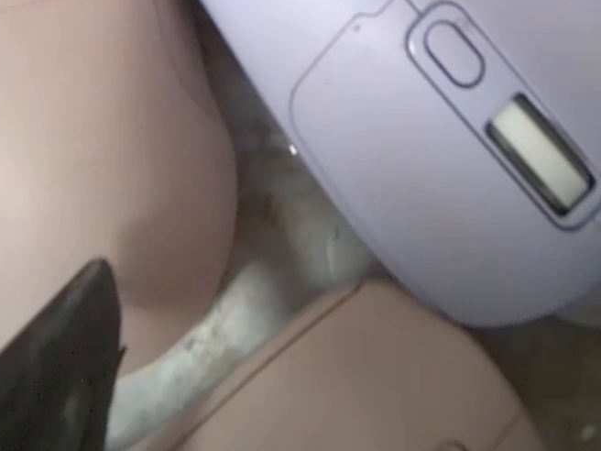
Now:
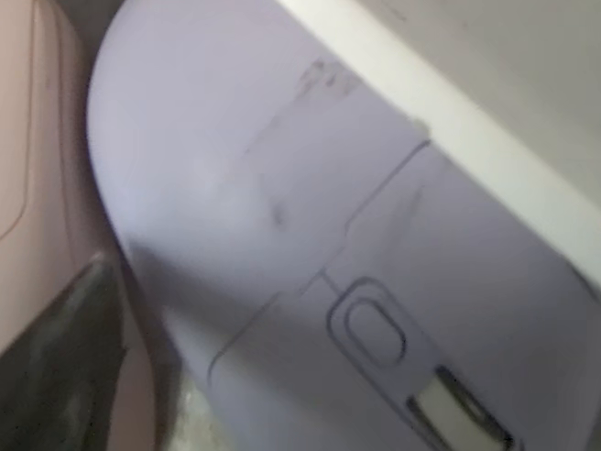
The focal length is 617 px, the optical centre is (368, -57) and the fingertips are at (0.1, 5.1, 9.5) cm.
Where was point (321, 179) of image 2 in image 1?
out of view
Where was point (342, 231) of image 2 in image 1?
out of view
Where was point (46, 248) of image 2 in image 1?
[133, 4]
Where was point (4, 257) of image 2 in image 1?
[95, 5]
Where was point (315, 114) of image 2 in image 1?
out of view
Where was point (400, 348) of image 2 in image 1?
[479, 70]
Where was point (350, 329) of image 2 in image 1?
[428, 48]
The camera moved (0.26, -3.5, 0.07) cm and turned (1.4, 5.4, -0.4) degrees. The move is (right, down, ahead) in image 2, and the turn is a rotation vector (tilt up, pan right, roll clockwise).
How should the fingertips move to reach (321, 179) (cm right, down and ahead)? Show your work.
In image 1: out of view, so can't triangulate
Depth ~ 9.1 cm
Right of the camera ~ -0.7 cm
Down from the camera ~ 3.2 cm
Offset = (right, down, depth) - fingertips = (-0.7, 3.2, 9.1) - (0.1, 5.1, 9.5) = (-0.8, -1.9, -0.4) cm
Between the fingers? no
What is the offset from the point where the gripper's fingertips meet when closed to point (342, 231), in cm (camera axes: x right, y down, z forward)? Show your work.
In image 1: out of view, so can't triangulate
Depth ~ 8.9 cm
Right of the camera ~ -0.4 cm
Down from the camera ~ 3.9 cm
Offset = (right, down, depth) - fingertips = (-0.4, 3.9, 8.9) - (0.1, 5.1, 9.5) = (-0.5, -1.2, -0.6) cm
Between the fingers? maybe
